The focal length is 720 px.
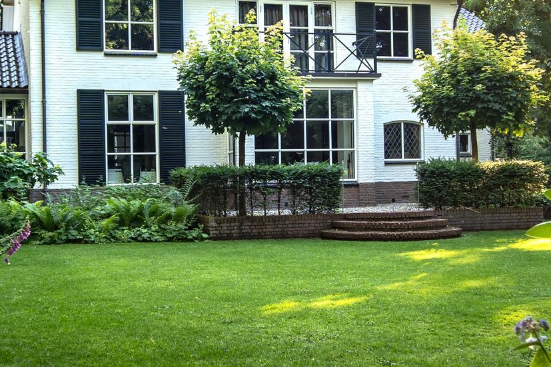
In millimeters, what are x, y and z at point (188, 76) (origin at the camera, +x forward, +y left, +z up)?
(15642, 1929, 2348)

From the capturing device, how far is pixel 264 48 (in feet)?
50.7

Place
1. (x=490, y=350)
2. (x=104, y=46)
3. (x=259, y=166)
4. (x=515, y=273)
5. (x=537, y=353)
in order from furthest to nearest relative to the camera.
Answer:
(x=104, y=46)
(x=259, y=166)
(x=515, y=273)
(x=490, y=350)
(x=537, y=353)

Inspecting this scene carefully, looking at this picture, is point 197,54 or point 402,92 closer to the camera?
point 197,54

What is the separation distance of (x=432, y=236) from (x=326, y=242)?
216 cm

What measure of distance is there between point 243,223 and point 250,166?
1.91 m

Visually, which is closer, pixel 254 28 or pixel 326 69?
pixel 254 28

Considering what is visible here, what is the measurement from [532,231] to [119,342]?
4.47 metres

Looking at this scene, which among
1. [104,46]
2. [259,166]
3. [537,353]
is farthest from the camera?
[104,46]

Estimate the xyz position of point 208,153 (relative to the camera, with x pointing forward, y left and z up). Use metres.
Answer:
(18.69, 1.78, 0.78)

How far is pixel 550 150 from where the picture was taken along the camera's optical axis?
24.2m

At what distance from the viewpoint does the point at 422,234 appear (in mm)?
13814

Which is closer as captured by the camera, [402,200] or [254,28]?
[254,28]

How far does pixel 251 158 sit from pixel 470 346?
13.9m

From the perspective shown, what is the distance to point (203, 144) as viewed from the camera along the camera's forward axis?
61.3 feet

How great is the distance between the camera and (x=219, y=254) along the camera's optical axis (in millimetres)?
10815

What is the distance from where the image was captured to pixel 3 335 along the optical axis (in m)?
5.24

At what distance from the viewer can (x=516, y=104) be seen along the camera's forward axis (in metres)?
16.7

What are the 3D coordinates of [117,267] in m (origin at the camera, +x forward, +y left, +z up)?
(9.09, 2.03, -1.07)

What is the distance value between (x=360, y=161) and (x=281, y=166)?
5453mm

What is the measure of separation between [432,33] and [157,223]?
1073 centimetres

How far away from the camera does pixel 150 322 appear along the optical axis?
19.0ft

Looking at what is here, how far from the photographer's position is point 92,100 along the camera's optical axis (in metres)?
17.7
